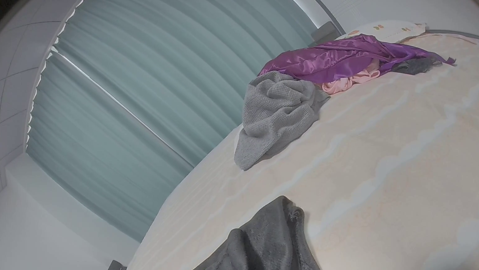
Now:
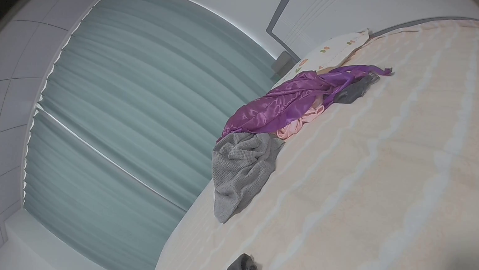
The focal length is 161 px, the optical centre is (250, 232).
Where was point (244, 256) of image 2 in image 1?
[283, 198]
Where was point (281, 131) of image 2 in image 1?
[327, 85]
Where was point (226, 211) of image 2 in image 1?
[253, 155]
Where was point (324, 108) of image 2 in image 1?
[380, 73]
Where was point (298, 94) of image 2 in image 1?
[354, 52]
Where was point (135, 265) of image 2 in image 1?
[133, 217]
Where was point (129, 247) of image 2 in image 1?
[129, 199]
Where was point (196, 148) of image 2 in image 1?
[216, 102]
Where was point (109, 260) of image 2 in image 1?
[108, 209]
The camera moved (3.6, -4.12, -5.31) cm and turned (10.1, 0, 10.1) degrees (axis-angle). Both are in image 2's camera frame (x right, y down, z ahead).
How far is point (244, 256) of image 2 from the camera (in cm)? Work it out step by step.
Same point in image 1: (283, 198)
Lens distortion: small
Without the rotation = (283, 198) rotated by (-10.1, 0, -10.1) degrees = (278, 222)
Parallax in x = 278 - 244 = 34 px
Pixels from centre = 278 - 250 = 28 px
Depth = (focal length * move right - pixels from centre * move ahead) / parallax = (161 * 3.6 - 28 * (-5.31)) / 34 = (579.6 - (-148.68)) / 34 = 728.28 / 34 = 21.4 cm
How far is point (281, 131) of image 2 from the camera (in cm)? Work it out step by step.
Same point in image 1: (327, 85)
Lens distortion: too large to triangulate
Estimated depth ≈ 36.3 cm
